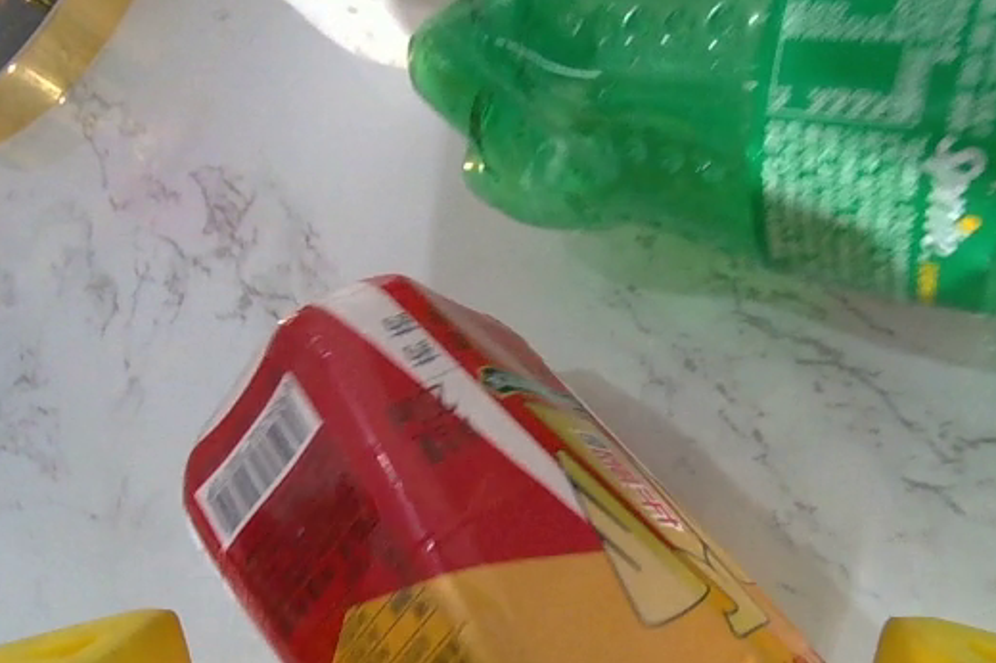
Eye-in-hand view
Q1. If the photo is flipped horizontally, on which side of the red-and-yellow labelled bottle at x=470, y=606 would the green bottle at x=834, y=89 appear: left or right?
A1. left

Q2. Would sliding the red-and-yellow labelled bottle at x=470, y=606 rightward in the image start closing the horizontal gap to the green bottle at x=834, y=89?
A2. yes

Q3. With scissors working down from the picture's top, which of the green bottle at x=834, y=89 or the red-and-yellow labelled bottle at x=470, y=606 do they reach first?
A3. the green bottle

